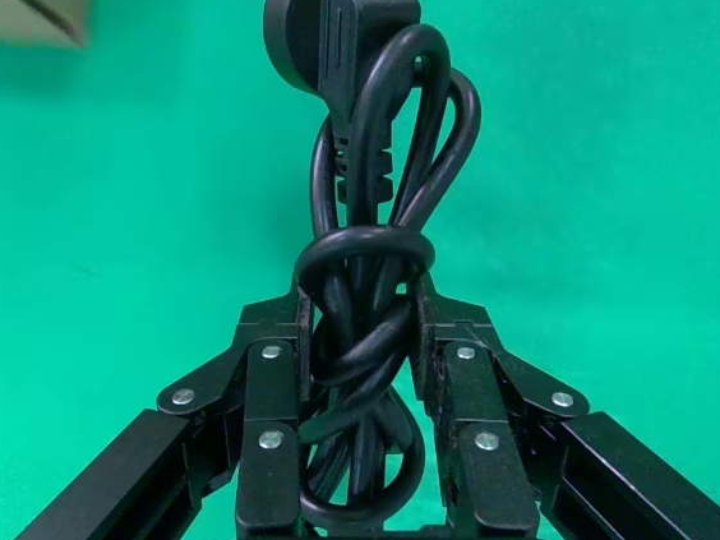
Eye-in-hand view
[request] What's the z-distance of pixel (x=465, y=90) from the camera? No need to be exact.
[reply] about 6 inches
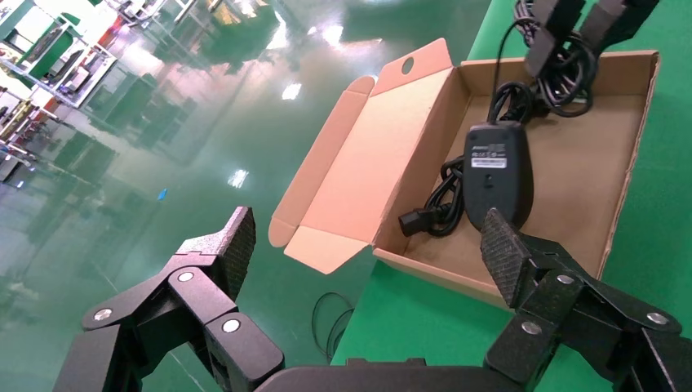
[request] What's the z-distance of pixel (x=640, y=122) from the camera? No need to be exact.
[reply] about 13 inches
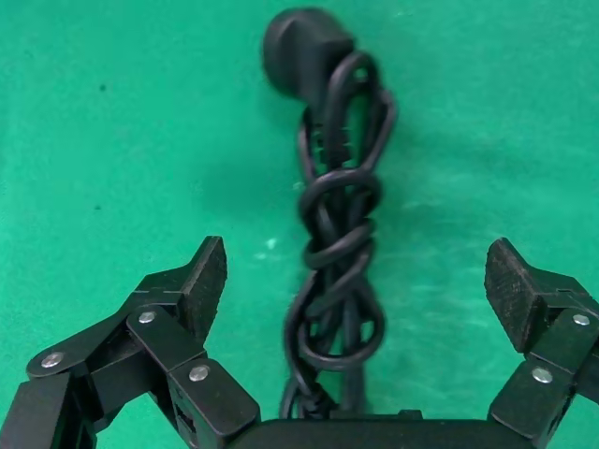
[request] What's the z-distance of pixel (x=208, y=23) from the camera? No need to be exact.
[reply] about 8 inches
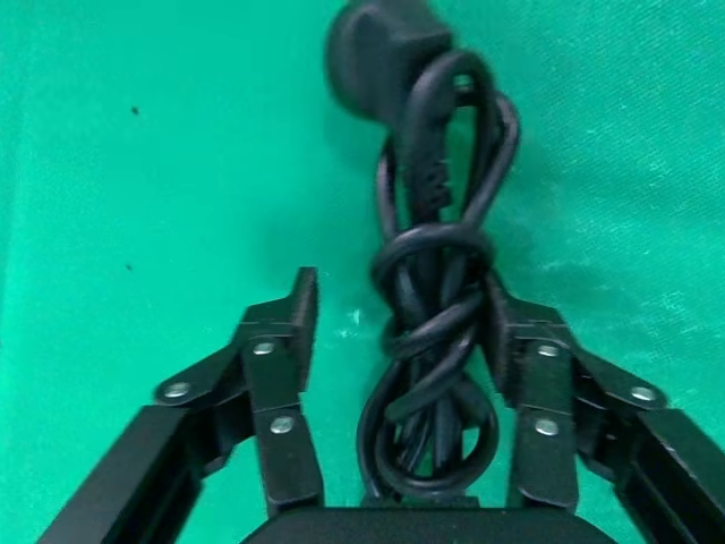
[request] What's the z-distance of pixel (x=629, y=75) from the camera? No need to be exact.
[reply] about 7 inches
